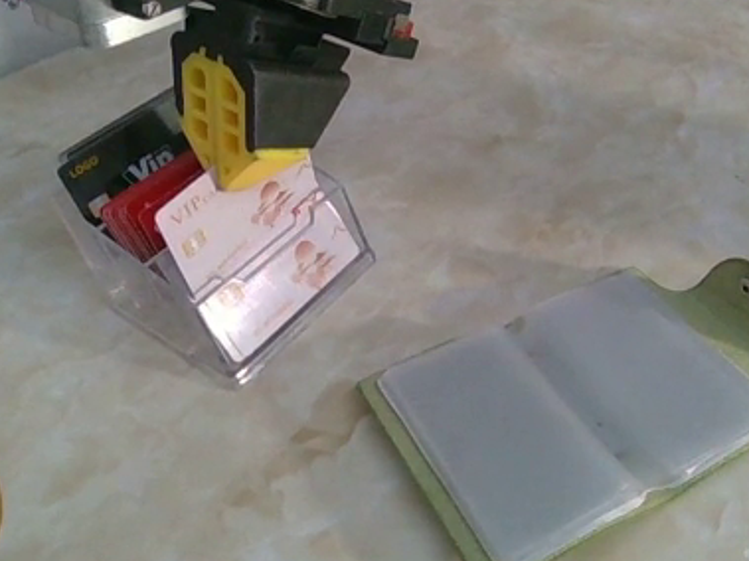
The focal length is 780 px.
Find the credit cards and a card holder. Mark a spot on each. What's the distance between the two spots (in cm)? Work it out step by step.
Credit cards: pixel (240, 247), depth ~ 36.0 cm
Card holder: pixel (585, 409), depth ~ 32.0 cm
Difference across the image ~ 16.3 cm
Depth difference = 36.0 - 32.0 = 4.0 cm
Distance = sqrt(difference across the image**2 + depth difference**2) = sqrt(16.3**2 + 4.0**2) = 16.8 cm
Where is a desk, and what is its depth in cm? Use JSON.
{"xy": [704, 113], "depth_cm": 49.6}
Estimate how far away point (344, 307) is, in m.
0.39
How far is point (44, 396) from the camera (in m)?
0.36
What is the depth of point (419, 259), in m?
0.41
